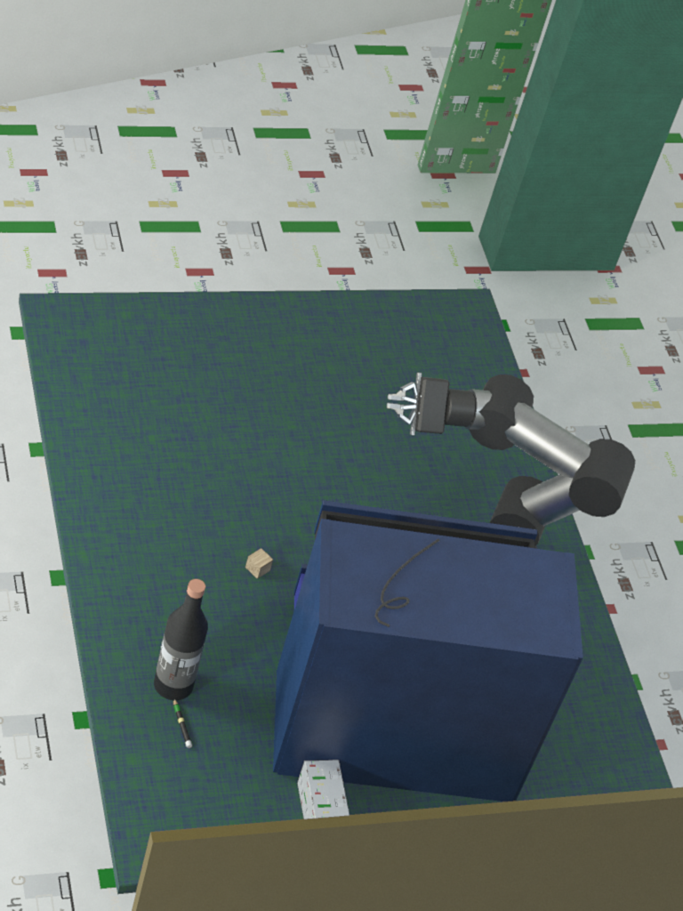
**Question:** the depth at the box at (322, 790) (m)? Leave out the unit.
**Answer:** 3.82

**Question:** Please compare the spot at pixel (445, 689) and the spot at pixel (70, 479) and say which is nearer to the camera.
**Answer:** spot at pixel (445, 689)

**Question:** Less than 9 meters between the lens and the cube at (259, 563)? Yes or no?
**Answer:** Yes.

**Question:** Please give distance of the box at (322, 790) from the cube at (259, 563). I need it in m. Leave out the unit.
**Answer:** 0.56

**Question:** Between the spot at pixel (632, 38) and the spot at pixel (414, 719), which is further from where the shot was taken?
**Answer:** spot at pixel (632, 38)

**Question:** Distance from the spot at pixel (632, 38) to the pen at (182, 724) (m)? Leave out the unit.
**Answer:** 2.36

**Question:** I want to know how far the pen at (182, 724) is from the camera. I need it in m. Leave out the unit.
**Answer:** 3.93

